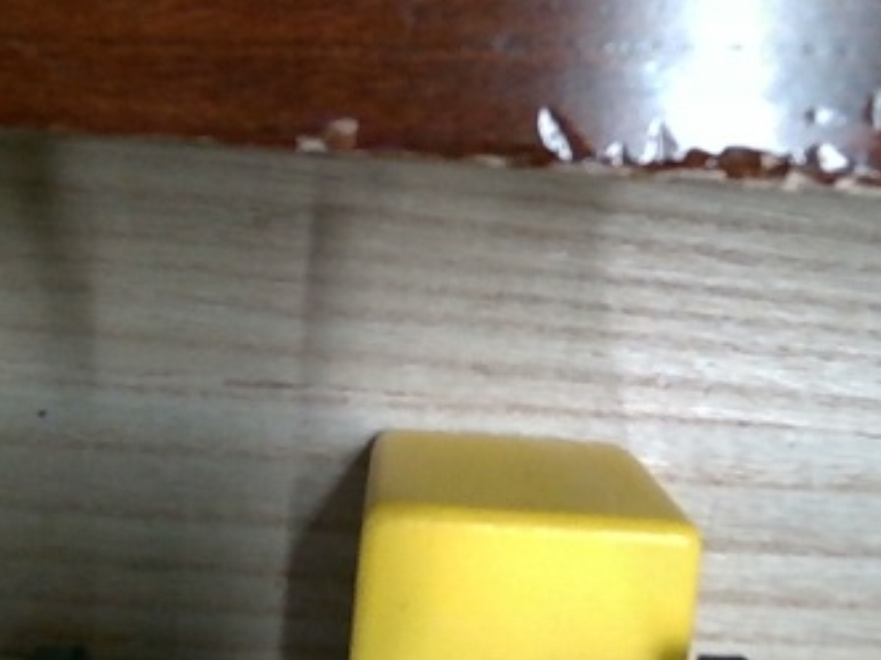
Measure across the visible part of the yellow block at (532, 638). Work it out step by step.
Actual size ≈ 4.9 cm
Endpoints: (356, 623), (685, 651)
Size in the image = √((685 − 356)² + (651 − 623)²) = 330 px
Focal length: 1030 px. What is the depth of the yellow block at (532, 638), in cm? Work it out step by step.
Depth = focal length × actual size / size in the image = 1030 × 4.9 / 330 = 15.3 cm
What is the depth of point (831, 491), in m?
0.201
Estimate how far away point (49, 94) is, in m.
0.104
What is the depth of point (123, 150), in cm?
18.5
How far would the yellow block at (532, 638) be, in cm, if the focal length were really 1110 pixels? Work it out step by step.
Depth = focal length × actual size / size in the image = 1110 × 4.9 / 330 = 16.5 cm
